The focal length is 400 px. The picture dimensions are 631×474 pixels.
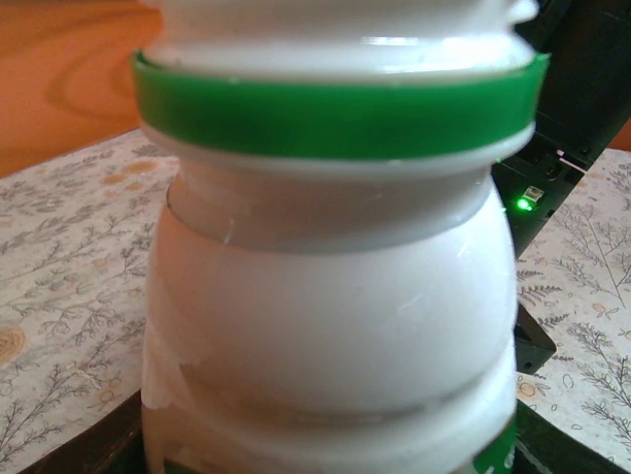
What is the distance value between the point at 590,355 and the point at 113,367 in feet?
0.95

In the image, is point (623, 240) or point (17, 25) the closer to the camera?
point (623, 240)

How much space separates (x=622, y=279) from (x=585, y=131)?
254 millimetres

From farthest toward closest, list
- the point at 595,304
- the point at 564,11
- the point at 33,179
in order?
the point at 33,179 → the point at 595,304 → the point at 564,11

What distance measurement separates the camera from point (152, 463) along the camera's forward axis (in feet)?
0.22

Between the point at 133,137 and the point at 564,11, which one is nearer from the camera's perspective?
the point at 564,11

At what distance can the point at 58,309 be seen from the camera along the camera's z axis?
0.28m

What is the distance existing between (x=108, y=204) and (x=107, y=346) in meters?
0.20

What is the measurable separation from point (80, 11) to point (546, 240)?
2.133 ft

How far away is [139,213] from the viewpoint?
0.39m

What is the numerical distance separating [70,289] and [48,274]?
3.3 centimetres

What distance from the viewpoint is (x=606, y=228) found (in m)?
0.38

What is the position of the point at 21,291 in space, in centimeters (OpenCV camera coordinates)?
(-21.8, 4.1, 29.4)

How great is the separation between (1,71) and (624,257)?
2.282ft

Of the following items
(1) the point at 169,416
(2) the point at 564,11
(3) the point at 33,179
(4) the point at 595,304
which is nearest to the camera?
(1) the point at 169,416

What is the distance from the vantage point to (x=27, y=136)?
52.5 cm

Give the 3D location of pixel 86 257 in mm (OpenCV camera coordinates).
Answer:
(-191, 17, 331)

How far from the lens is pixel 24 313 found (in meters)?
0.28

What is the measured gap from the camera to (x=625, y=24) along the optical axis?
0.357ft

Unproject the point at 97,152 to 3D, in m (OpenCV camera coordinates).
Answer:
(-0.294, -0.114, 0.536)

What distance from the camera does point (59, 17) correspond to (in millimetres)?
527

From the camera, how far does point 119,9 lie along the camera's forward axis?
599 millimetres

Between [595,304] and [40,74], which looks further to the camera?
[40,74]
